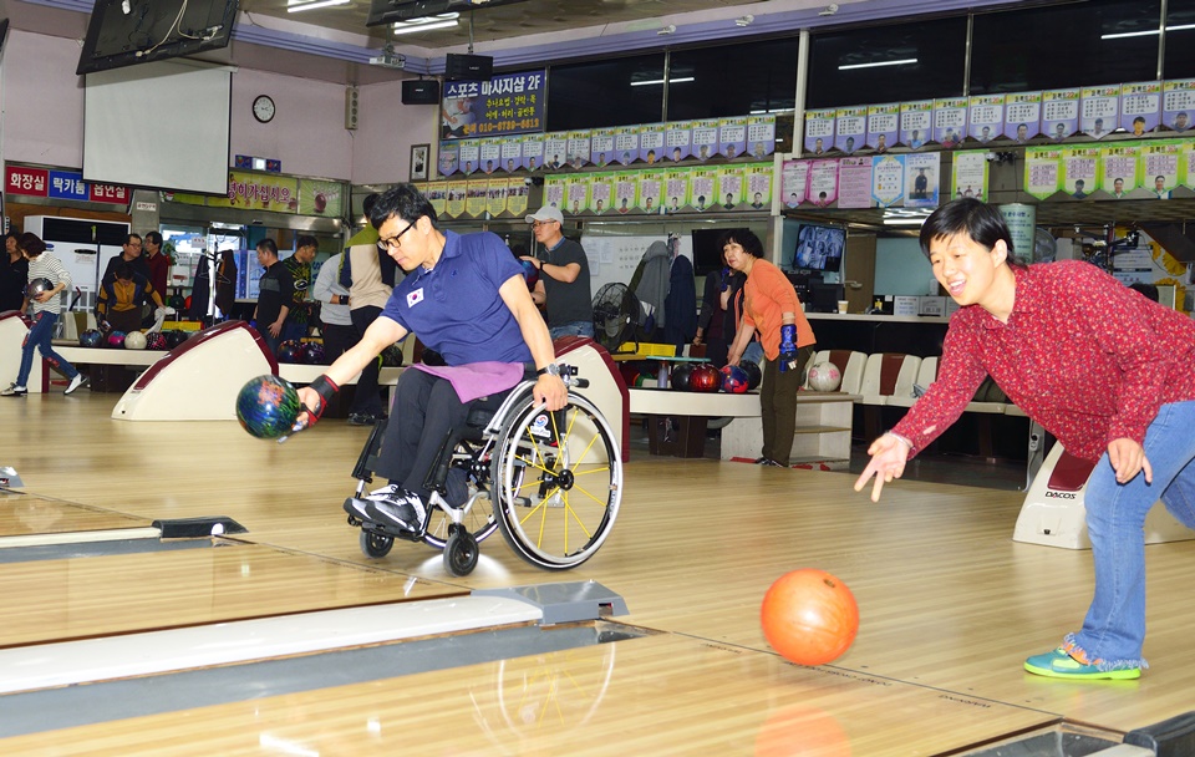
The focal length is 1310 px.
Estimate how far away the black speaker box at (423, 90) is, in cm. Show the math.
Edge pixels: (400, 91), (441, 91)
Physical span ≈ 40.5 cm
Span in the image = 441 − 400 = 41 px
Depth = focal length × physical span ÷ span in the image = 1310 × 40.5 ÷ 41 = 1294.0 cm
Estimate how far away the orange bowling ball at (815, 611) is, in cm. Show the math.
Edge pixels: (759, 617), (859, 617)
Physical span ≈ 21.2 cm
Span in the image = 859 − 759 = 100 px
Depth = focal length × physical span ÷ span in the image = 1310 × 21.2 ÷ 100 = 277.7 cm
